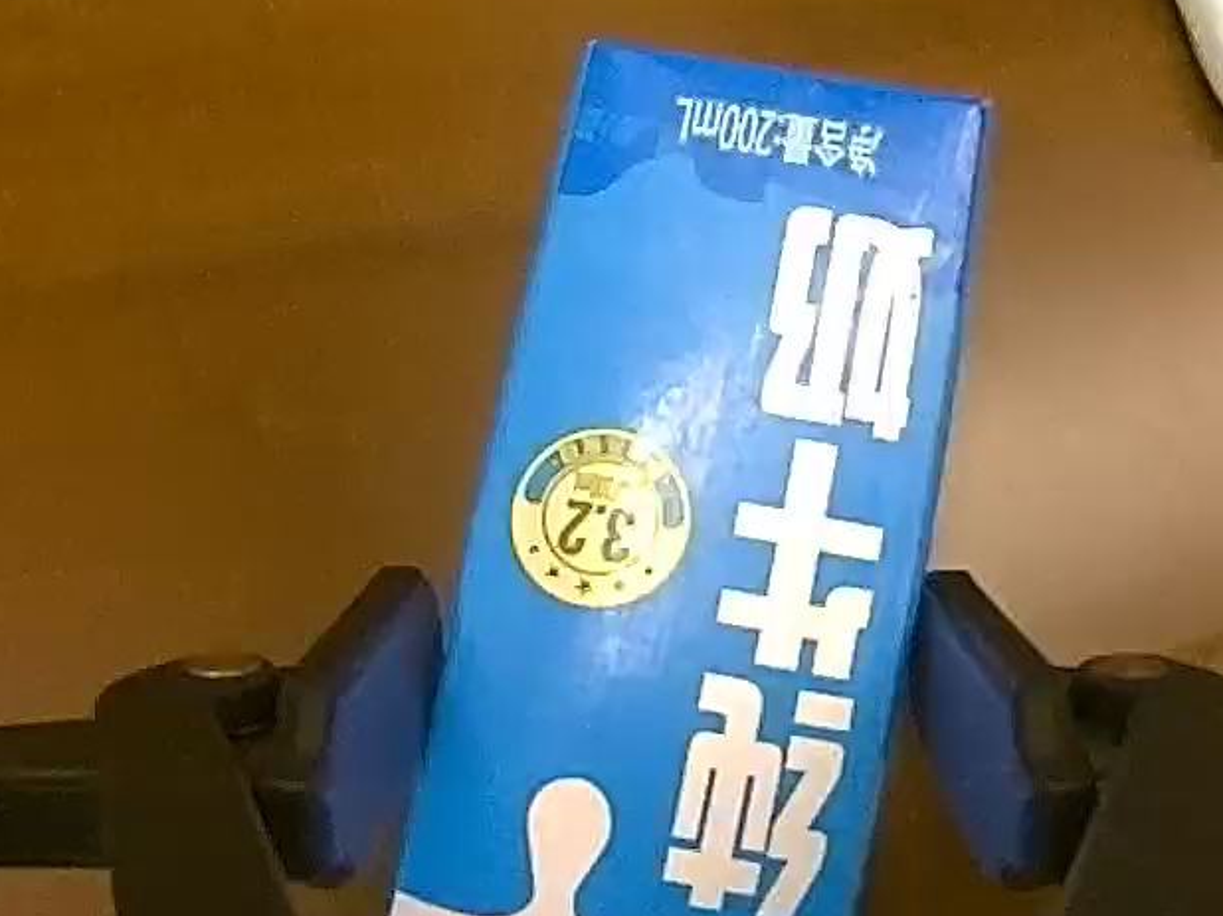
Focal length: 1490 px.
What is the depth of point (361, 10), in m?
0.222
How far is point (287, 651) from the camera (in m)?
0.187
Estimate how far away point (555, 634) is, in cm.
13.7
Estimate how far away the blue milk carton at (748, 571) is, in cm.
14.4
